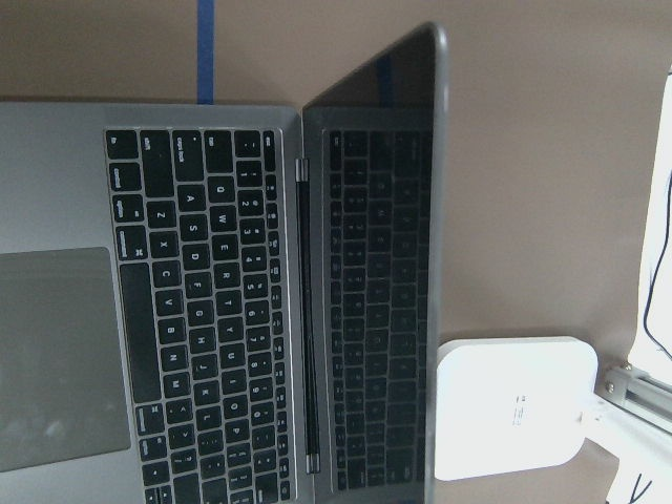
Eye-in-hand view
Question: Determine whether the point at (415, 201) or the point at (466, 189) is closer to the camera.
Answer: The point at (415, 201) is closest.

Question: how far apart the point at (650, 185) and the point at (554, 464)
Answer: Straight line: 266 millimeters.

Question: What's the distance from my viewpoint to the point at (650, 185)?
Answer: 437 millimeters or so.

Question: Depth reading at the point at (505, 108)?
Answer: It's 374 millimeters away.

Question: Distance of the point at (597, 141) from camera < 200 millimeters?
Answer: Nope.

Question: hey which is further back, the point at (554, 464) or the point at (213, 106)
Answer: It's the point at (554, 464).

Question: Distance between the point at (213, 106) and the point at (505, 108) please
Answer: ~219 millimeters

